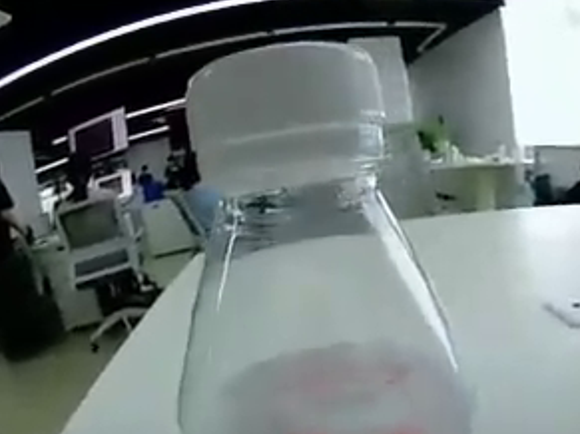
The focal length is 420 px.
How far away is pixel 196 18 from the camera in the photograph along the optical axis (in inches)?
177.01

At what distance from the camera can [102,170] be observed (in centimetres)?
322.3

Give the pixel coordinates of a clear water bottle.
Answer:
(319, 417)

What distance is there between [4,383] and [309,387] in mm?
3230

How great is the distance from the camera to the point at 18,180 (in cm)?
432.1

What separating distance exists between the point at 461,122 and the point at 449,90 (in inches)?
22.41

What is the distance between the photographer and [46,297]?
2.94 m

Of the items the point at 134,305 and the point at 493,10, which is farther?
the point at 493,10

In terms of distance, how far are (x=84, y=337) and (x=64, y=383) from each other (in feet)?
2.61

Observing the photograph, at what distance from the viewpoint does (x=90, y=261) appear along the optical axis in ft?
8.45

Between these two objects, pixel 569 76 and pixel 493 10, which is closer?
pixel 569 76

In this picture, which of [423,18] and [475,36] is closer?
[475,36]

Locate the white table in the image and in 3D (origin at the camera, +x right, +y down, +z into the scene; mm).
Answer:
(559, 377), at (188, 103, 235)

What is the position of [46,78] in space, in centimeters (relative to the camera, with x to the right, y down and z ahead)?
(-316.5, -201.5, 469.4)

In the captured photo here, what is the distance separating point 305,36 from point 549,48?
3146 millimetres

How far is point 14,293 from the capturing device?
2751 millimetres

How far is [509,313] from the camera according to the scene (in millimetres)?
353

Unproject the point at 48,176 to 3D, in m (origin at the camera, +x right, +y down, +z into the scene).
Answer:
(-3.248, -0.748, 5.067)

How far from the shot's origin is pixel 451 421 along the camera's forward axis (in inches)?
2.42
